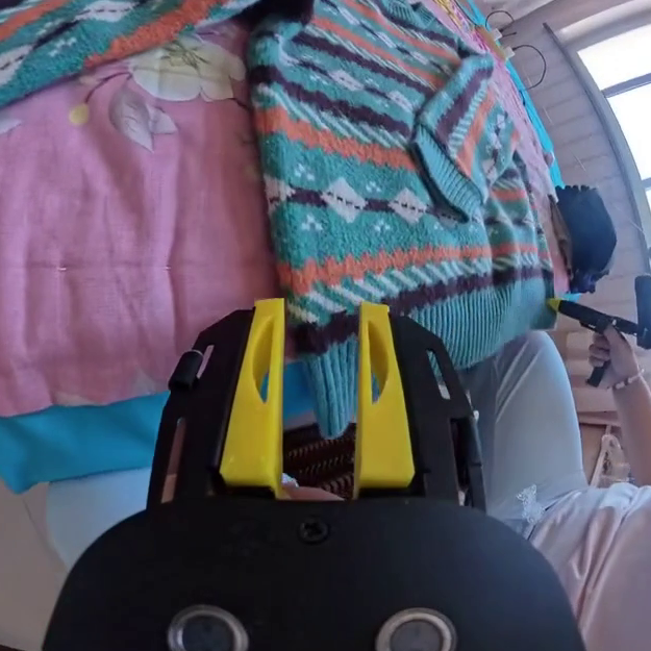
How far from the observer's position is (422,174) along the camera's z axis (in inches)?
9.83

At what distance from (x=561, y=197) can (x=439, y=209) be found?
2.342 feet

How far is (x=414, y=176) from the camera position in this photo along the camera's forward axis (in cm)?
24.3

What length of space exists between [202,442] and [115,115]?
7.36 inches

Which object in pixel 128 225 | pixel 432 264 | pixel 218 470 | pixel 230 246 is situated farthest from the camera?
pixel 432 264

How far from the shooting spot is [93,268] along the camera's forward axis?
4.79 inches

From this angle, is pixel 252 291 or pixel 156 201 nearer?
pixel 156 201

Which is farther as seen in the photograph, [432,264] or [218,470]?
[432,264]

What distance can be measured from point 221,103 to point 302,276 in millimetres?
136

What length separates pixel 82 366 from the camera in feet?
0.401

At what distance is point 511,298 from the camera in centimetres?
34.0

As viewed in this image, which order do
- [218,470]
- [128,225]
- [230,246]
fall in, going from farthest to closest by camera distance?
[230,246] → [128,225] → [218,470]

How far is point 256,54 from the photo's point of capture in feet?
0.501

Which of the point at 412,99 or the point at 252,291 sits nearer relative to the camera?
the point at 252,291

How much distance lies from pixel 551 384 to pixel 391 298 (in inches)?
16.80

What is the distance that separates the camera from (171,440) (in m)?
0.069

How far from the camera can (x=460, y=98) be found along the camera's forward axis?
30.6 cm

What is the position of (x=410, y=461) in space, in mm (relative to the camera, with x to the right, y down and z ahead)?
(21, 34, 67)

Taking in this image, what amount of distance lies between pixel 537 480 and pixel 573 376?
137.3 cm

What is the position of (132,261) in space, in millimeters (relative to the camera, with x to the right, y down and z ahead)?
(-103, -32, 134)

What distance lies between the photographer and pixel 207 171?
0.157 meters

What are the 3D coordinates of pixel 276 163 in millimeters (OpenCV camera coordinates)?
(-31, -101, 165)

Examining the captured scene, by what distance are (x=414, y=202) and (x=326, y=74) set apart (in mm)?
140
